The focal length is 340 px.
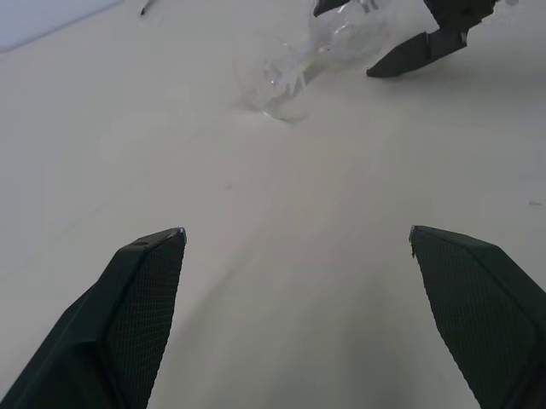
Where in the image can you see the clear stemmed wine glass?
(294, 72)

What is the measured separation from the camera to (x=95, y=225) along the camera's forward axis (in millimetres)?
217

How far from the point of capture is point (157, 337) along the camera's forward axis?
3.07 inches

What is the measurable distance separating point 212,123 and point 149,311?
8.65 inches

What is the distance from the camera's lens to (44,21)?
47.5cm

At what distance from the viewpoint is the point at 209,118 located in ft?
0.91

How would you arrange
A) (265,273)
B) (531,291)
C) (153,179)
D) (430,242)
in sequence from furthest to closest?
1. (153,179)
2. (265,273)
3. (430,242)
4. (531,291)

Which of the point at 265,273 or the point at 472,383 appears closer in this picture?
the point at 472,383

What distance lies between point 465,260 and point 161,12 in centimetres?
53.8

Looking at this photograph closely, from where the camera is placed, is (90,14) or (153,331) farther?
(90,14)

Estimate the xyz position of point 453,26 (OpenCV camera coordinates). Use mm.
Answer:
(126, -126, 231)

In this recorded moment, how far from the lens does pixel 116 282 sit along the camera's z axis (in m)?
0.07

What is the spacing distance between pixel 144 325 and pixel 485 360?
0.236 feet

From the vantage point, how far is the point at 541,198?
0.18 metres

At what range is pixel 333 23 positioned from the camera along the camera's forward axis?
0.31m

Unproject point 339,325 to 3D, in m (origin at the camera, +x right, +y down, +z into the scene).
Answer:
(0.026, 0.047, 0.130)

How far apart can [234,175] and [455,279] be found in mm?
171

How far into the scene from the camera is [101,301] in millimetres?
62
